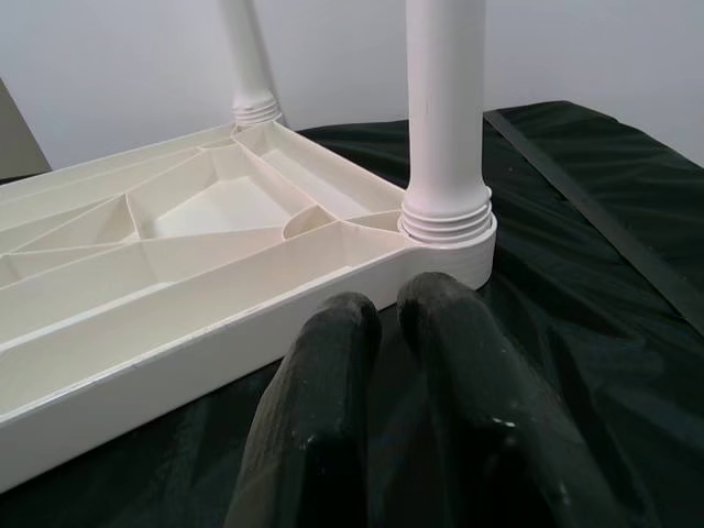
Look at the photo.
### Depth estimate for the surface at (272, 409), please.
about 6.2 cm

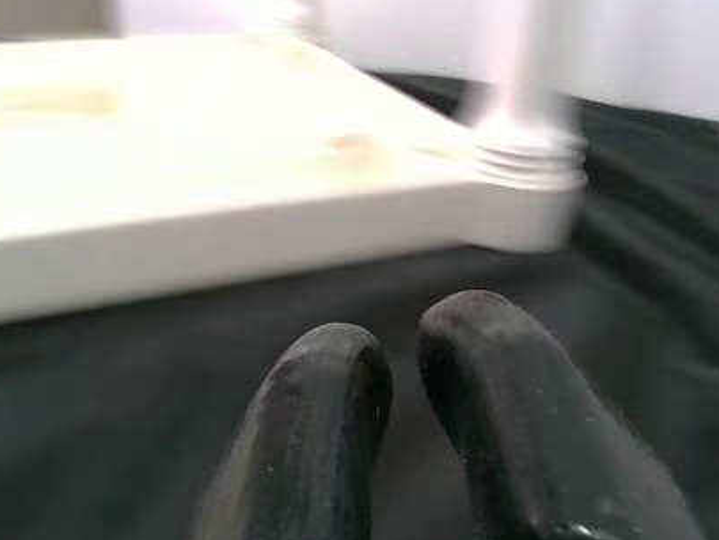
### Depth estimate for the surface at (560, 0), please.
about 26.3 cm

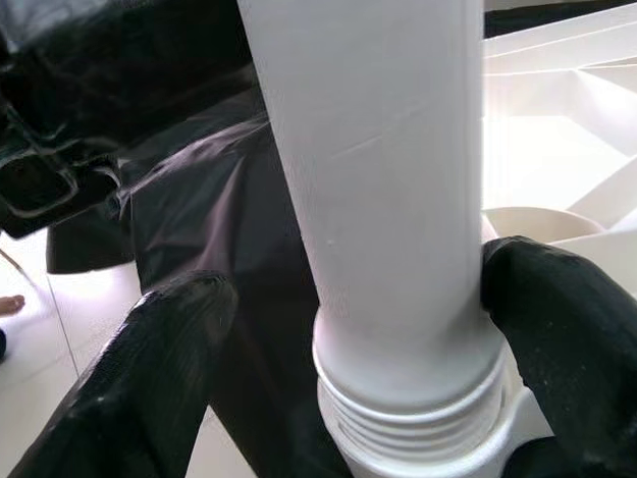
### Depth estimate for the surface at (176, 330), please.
about 7.1 cm

